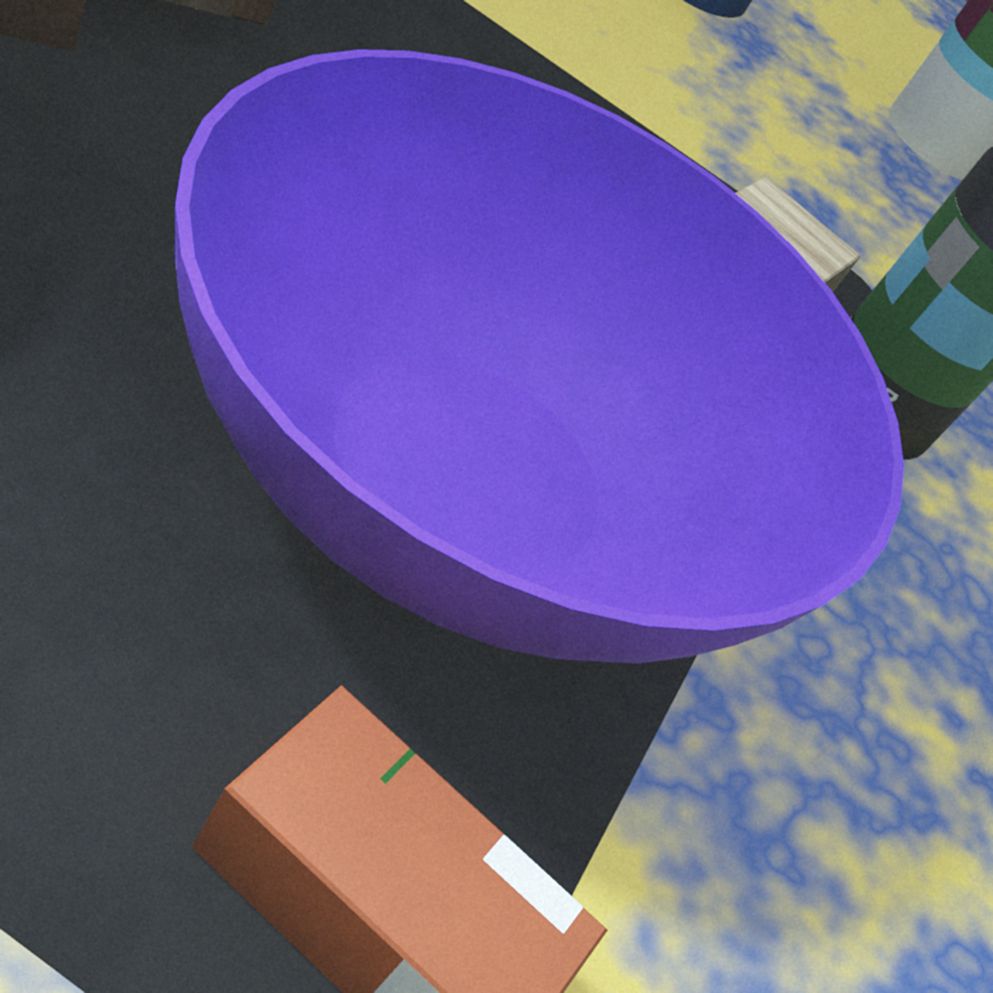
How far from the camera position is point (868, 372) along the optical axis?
1.275 ft

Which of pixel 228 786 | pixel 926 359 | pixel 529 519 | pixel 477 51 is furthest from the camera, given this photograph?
pixel 477 51

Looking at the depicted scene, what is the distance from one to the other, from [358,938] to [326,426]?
5.94 inches

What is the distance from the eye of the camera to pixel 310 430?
372 mm

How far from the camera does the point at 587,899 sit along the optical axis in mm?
321

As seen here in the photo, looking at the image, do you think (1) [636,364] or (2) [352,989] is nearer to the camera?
(2) [352,989]

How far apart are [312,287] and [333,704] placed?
0.145 metres

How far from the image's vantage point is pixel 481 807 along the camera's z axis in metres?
0.325

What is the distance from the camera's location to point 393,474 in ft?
1.235

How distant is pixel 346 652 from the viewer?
0.337m

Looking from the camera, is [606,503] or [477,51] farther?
[477,51]

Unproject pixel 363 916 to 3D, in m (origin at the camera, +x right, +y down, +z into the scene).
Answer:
(-0.025, 0.080, 0.266)

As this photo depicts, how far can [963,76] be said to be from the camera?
635 mm

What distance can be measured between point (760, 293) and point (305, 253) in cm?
13.6

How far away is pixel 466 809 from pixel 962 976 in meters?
0.150

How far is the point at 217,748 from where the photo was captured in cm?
30.6

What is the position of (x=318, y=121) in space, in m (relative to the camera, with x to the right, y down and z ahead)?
(-0.049, -0.103, 0.384)
